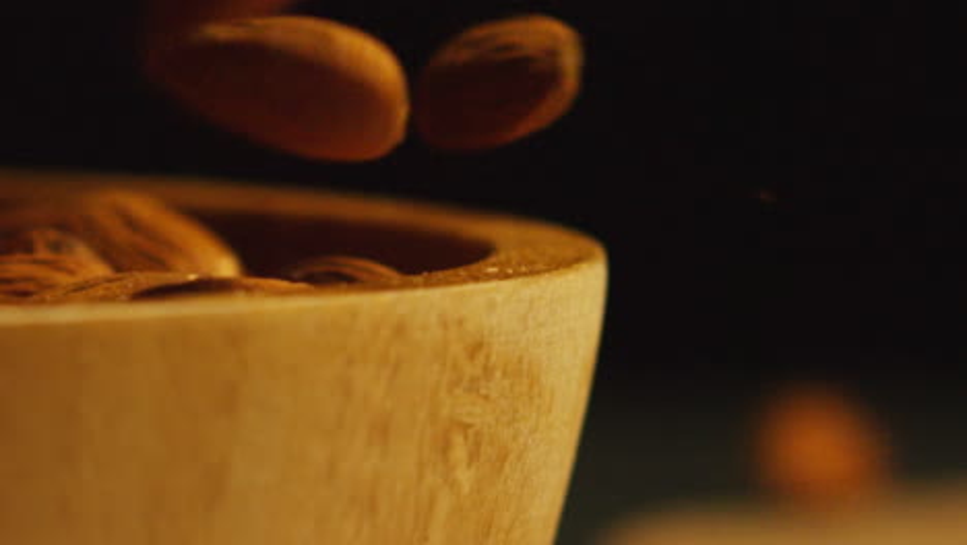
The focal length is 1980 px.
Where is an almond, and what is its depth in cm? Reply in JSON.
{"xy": [292, 85], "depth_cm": 17.4}
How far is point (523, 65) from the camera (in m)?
0.18
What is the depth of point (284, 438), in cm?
14.2
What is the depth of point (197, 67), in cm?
17.7
